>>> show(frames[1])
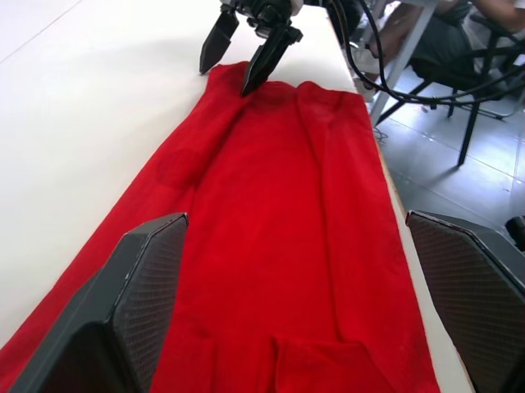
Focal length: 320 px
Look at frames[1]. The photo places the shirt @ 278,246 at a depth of 22.2 centimetres.
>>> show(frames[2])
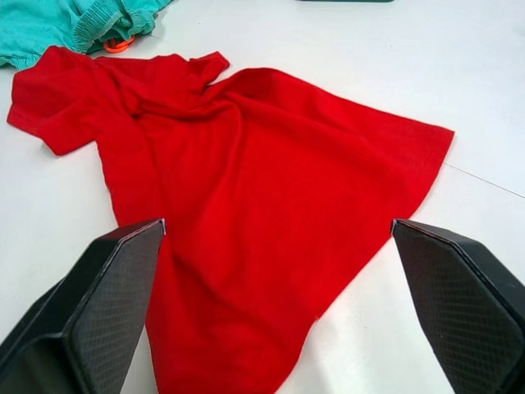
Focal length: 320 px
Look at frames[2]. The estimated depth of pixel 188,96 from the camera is 35.0 centimetres.
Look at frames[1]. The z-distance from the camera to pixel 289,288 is 20.2 centimetres.
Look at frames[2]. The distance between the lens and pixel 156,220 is 9.6 centimetres.
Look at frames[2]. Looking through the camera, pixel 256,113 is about 31.0 centimetres away.
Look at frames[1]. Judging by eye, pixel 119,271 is 6.4 centimetres from the camera.
